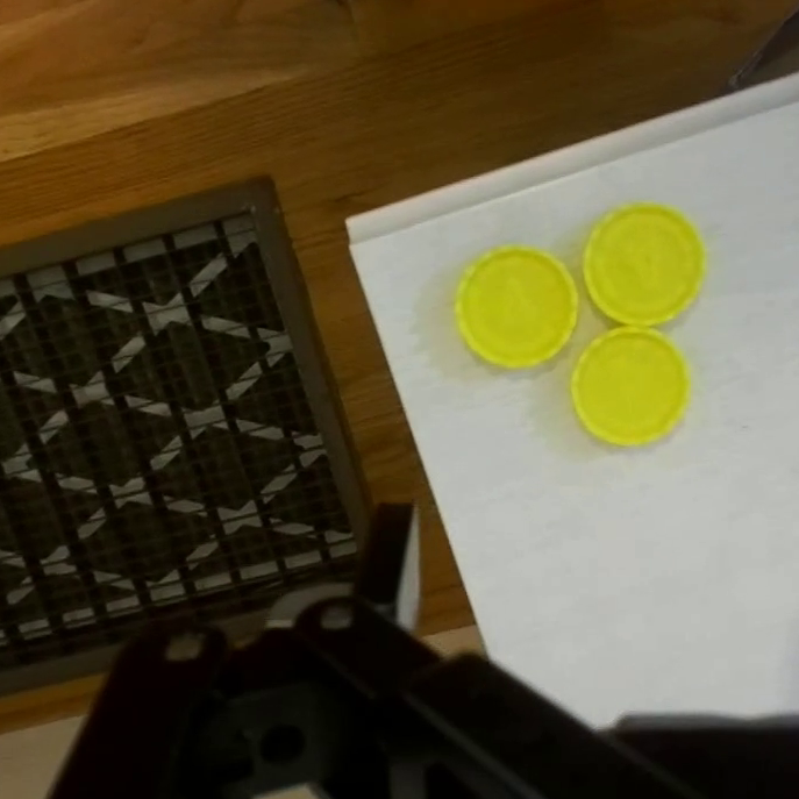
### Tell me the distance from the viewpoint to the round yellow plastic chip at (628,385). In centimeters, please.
approximately 22.9 cm

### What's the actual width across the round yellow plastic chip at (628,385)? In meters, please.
approximately 0.031 m

